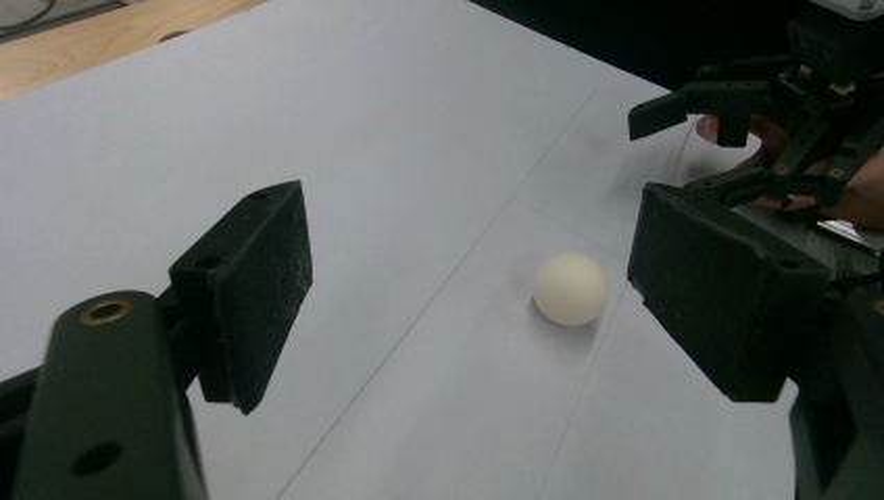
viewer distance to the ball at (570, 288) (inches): 9.1
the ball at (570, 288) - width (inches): 1.5
